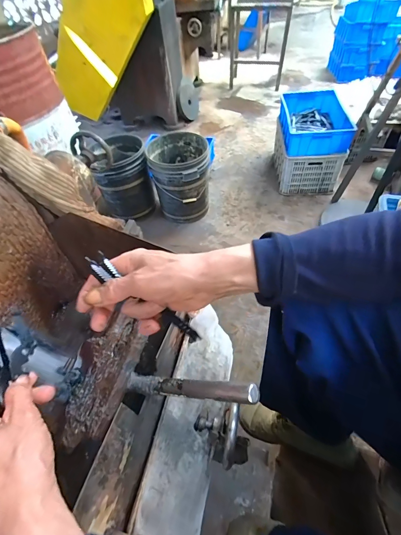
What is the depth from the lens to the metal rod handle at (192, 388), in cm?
31.3
